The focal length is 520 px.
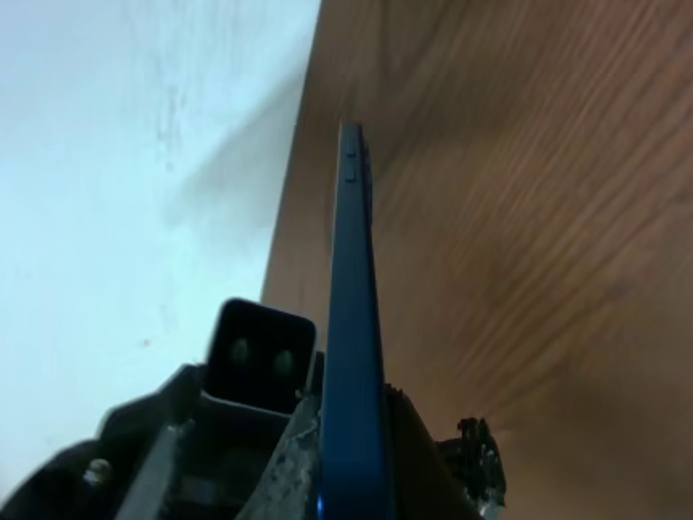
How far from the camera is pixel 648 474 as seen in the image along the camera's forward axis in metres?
0.376

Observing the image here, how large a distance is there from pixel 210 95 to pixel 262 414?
1.127ft

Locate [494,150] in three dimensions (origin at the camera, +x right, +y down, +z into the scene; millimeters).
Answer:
(111, -82, 389)

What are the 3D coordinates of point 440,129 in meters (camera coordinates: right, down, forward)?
(0.076, -0.106, 0.420)

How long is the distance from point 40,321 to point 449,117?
0.434 metres

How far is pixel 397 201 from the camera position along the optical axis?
1.568 feet

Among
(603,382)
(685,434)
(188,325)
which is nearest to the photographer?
(685,434)

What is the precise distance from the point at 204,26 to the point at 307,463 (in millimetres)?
419

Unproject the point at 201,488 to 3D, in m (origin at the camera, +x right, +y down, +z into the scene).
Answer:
(-0.049, 0.078, 0.176)

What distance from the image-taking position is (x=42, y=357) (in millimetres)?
544

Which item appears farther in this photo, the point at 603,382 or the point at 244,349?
the point at 603,382

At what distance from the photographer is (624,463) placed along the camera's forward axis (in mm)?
387

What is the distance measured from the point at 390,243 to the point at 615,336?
8.36 inches

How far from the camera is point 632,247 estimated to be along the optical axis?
33.7 cm

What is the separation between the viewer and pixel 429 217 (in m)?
0.456

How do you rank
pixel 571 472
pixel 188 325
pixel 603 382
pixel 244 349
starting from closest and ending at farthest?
pixel 244 349 → pixel 603 382 → pixel 571 472 → pixel 188 325

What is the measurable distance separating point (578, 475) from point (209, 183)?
42.7 cm

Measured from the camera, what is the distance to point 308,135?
543 mm

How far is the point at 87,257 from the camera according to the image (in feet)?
1.621

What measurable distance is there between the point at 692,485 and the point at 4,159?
0.548 metres

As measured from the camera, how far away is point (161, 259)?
1.819 feet

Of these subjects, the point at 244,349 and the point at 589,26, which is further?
the point at 589,26

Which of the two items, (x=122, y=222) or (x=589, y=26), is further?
(x=122, y=222)
